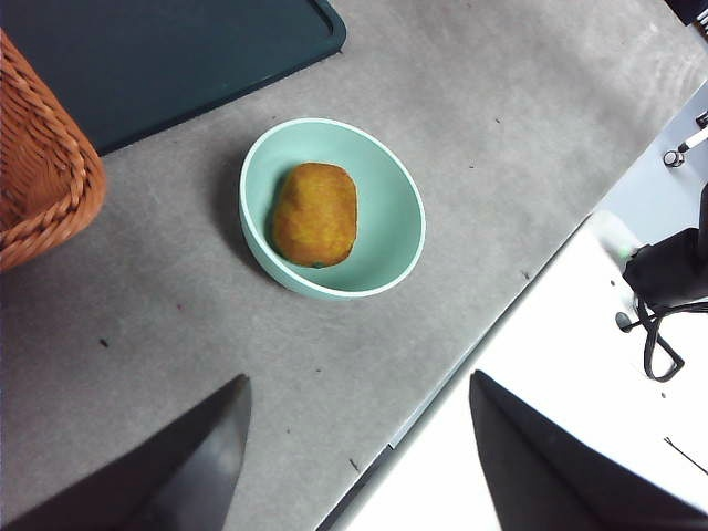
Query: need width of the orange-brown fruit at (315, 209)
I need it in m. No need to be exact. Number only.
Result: 0.05
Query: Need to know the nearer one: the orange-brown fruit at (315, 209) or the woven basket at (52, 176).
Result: woven basket
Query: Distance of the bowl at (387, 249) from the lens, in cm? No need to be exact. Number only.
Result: 34
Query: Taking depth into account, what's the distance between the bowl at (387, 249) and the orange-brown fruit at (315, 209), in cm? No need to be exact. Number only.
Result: 6
